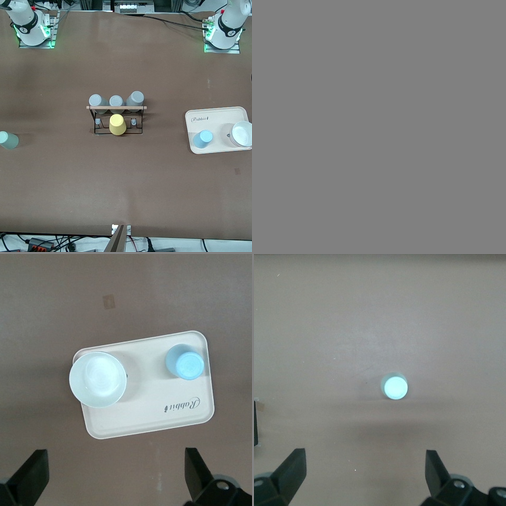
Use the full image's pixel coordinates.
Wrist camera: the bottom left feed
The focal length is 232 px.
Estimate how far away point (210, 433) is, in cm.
56.1
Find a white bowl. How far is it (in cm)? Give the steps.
Position in the image: (98, 379)
Opposite edges: (69, 379), (126, 379)
Size in pixels = 126 - 69 = 57 px
Physical size ~ 12.0 cm
Depth = focal length * physical size / size in pixels = 232 * 12.0 / 57 = 48.8 cm
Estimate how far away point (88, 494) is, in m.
0.585
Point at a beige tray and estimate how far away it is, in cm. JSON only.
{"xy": [143, 423], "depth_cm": 55.5}
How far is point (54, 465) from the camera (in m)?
0.572
